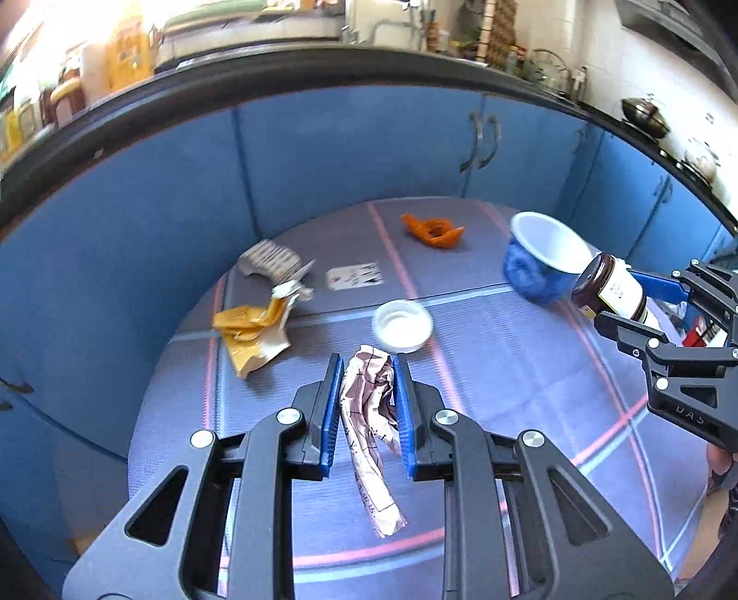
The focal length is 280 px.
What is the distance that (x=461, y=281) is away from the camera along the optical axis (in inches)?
9.52

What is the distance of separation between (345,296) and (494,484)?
187 millimetres

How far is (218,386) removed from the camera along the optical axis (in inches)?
6.58

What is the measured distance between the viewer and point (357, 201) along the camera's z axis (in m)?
0.320

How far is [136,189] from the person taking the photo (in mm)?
150

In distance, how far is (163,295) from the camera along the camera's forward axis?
218 millimetres

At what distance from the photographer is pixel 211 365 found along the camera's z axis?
0.176m

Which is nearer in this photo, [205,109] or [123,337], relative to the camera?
[205,109]

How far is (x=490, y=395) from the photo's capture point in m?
0.173

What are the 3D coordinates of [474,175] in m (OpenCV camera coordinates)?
(0.191, -0.220, 0.452)

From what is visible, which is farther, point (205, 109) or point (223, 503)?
point (205, 109)

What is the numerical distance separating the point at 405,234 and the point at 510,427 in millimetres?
203

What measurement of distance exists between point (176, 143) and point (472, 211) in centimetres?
31.9

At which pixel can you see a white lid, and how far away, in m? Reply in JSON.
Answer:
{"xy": [402, 323], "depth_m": 0.205}

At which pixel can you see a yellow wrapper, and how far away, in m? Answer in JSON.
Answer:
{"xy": [252, 333], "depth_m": 0.187}

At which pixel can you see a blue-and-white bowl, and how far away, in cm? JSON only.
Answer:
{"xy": [544, 263], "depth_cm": 19.2}

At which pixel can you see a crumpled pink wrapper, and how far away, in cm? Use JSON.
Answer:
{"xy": [371, 416], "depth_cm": 9.6}

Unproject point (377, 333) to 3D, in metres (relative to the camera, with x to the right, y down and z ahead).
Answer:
(0.007, 0.024, 0.195)

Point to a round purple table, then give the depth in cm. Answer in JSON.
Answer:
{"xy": [531, 369], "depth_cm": 18.6}

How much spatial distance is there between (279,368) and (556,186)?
111.5 centimetres

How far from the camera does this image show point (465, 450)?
0.062 metres

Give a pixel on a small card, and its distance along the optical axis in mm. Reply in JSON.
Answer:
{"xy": [354, 276], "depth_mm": 241}

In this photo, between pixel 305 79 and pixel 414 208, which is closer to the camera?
pixel 305 79
